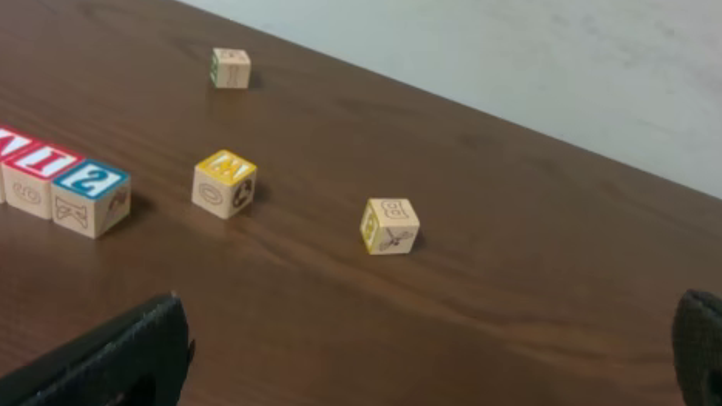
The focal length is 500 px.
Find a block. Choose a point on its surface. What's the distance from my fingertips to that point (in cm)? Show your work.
Where the fingertips would meet: pixel (421, 331), depth ≈ 9.5 cm
Block: pixel (222, 190), depth ≈ 33.1 cm
Forward = object depth - fingertip depth = 33.1 - 9.5 = 23.6 cm
Right of the fingertips ≈ -13.2 cm
Down from the fingertips ≈ -0.6 cm
Distance = √(forward² + right² + down²) = √(23.6² + (-13.2)² + (-0.6)²) = 27.0 cm
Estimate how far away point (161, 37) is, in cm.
53.2
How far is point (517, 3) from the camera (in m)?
0.579
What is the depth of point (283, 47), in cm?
61.1
